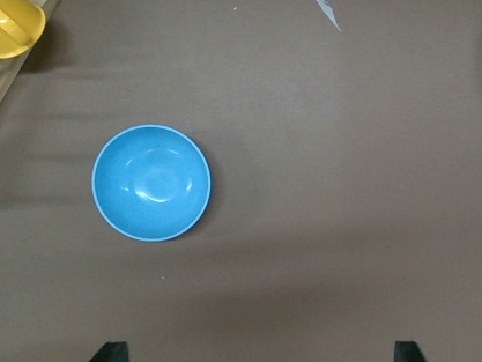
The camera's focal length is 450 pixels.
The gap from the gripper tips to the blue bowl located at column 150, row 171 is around 42.5 centimetres.
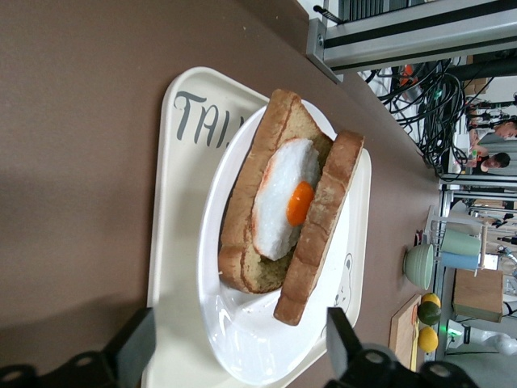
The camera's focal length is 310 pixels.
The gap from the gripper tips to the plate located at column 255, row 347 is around 9.7 centimetres.
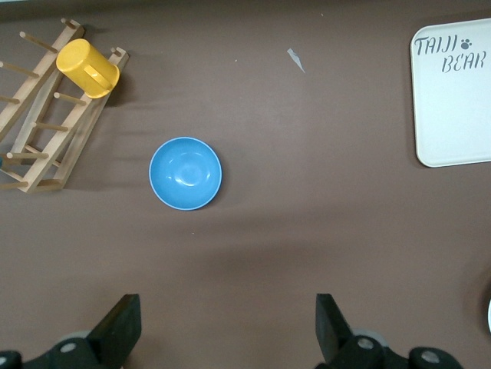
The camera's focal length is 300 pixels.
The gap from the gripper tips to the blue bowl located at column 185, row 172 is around 44.7 centimetres.
